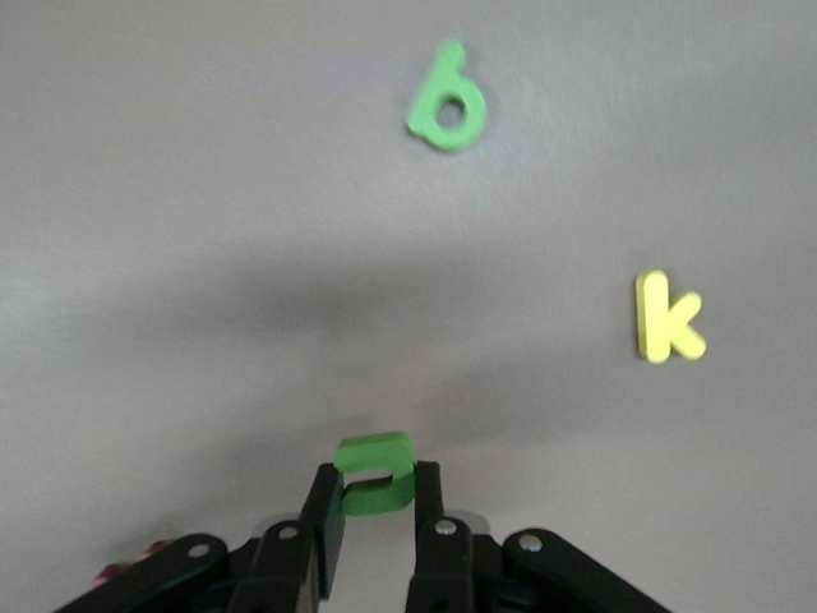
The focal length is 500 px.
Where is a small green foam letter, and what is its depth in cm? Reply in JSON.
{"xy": [447, 86], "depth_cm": 16.7}
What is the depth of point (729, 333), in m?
0.189
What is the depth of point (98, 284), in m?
0.185
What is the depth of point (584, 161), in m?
0.178
